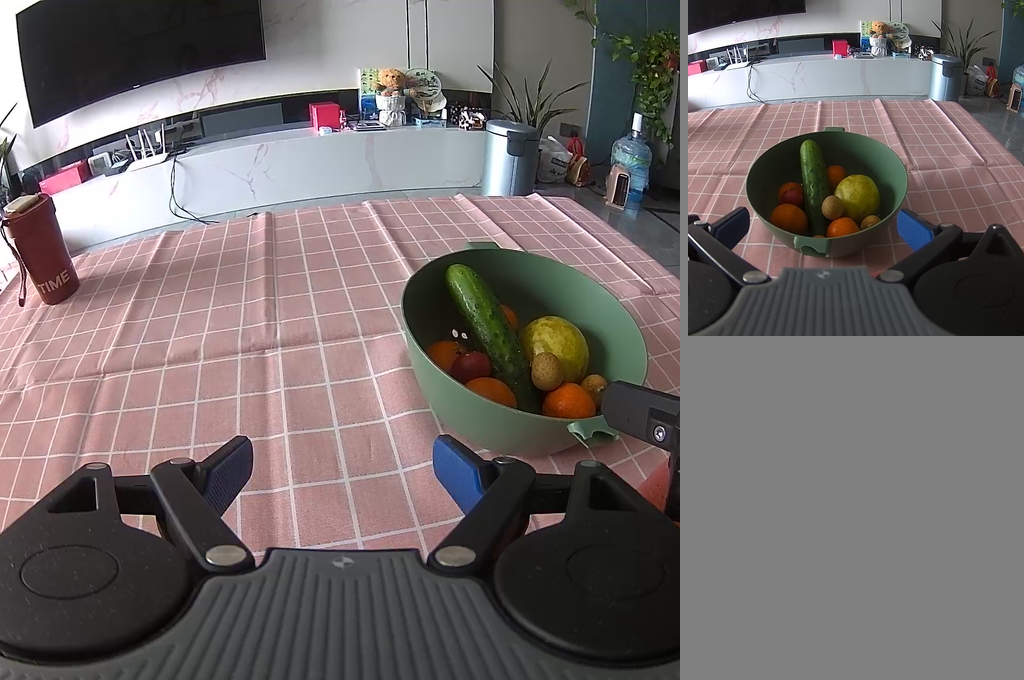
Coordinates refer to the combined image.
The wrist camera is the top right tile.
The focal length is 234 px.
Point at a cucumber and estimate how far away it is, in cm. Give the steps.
Location: (813, 181)
Edge pixels: (803, 188), (829, 185)
Size in pixels = sqrt((829 - 803)**2 + (188 - 185)**2) = 26 px
Actual size ~ 3.3 cm
Depth = focal length * actual size / size in pixels = 234 * 3.3 / 26 = 29.7 cm
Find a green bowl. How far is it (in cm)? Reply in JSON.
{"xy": [896, 174], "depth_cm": 28.9}
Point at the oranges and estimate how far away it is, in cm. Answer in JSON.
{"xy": [788, 219], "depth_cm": 25.6}
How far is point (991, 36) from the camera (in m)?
1.635
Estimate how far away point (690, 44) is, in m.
1.754
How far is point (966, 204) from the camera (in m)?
0.308
